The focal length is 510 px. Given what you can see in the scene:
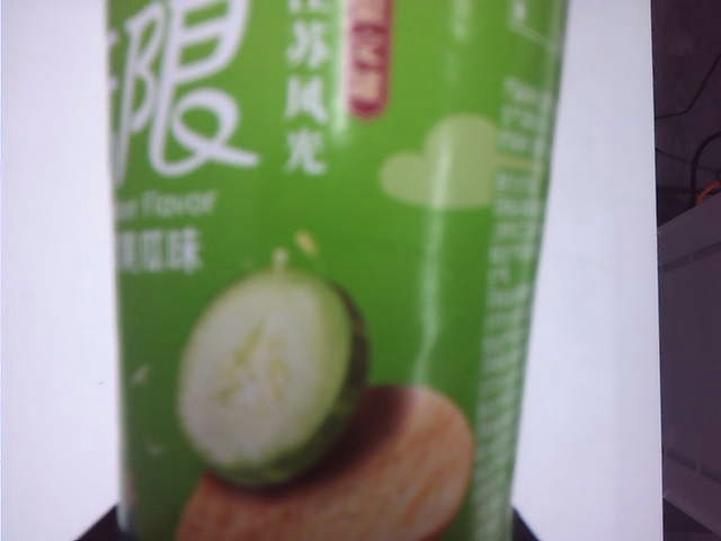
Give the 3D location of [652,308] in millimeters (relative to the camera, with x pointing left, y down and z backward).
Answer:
(-153, 20, -279)

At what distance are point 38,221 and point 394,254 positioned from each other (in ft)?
0.926

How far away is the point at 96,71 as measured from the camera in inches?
11.42

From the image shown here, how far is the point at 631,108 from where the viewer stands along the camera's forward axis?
11.64 inches

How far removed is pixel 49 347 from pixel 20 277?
0.134ft

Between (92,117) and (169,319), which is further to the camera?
(92,117)

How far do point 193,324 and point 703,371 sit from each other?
1.156 ft

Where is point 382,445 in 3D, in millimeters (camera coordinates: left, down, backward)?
(-1, 21, -61)

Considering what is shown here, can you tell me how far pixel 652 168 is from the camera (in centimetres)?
29.1

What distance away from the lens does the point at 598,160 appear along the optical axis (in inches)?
11.44

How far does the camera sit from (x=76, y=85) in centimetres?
28.8

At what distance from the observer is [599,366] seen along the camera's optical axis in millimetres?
274

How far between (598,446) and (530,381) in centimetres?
4.8

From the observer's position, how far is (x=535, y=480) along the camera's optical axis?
264mm

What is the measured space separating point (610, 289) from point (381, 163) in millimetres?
256

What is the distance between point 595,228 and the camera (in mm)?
285

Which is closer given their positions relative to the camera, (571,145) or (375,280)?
(375,280)

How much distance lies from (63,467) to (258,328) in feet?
0.857

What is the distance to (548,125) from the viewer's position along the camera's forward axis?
291mm

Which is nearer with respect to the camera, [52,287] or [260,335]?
[260,335]

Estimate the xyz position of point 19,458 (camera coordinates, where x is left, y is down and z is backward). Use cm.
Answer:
(17.7, 9.4, -25.8)
